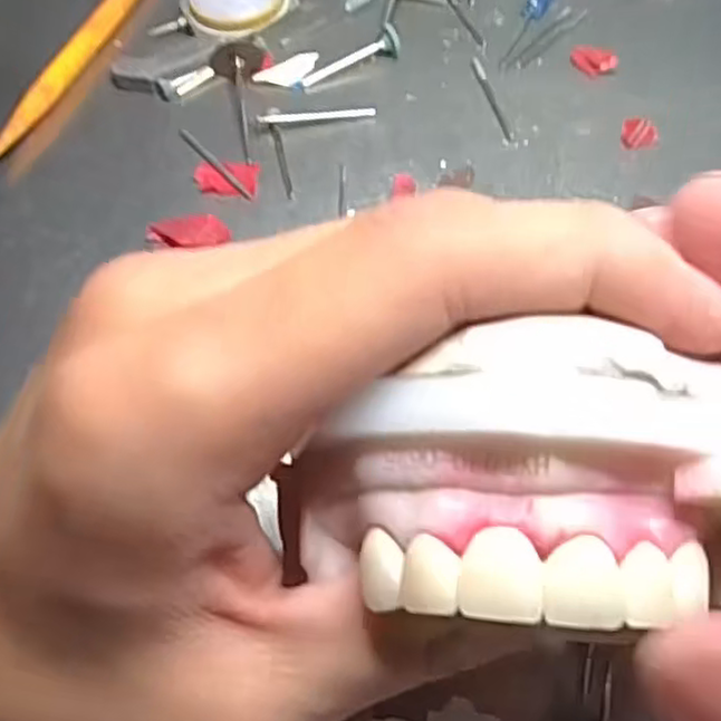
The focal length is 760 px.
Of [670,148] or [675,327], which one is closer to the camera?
[675,327]

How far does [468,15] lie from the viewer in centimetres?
30.7

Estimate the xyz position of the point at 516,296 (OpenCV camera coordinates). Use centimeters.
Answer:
(1.8, -0.8, 8.9)

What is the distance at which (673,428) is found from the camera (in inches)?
3.44

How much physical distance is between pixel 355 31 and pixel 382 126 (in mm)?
54

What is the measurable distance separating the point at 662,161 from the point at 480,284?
206 millimetres

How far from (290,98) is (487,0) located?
0.10m

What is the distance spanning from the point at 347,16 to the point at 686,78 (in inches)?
5.26

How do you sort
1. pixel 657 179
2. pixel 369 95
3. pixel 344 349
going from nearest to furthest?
pixel 344 349 < pixel 657 179 < pixel 369 95

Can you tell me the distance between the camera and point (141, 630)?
0.323 ft

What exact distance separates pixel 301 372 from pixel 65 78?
0.25 metres

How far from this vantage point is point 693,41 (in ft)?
0.96

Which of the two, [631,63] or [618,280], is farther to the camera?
[631,63]

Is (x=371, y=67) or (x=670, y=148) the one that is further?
(x=371, y=67)

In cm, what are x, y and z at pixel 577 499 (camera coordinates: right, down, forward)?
(2.5, 1.6, 8.9)

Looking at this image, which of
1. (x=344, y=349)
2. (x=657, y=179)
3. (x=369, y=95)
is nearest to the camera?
(x=344, y=349)

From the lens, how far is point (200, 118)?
0.28 meters

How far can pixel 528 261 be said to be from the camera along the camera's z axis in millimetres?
88

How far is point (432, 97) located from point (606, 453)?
0.735 ft

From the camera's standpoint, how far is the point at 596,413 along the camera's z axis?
0.09 meters

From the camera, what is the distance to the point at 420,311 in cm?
8.7

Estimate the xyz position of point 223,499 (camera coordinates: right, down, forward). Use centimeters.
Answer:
(-1.6, 1.7, 9.2)

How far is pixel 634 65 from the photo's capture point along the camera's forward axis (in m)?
0.29
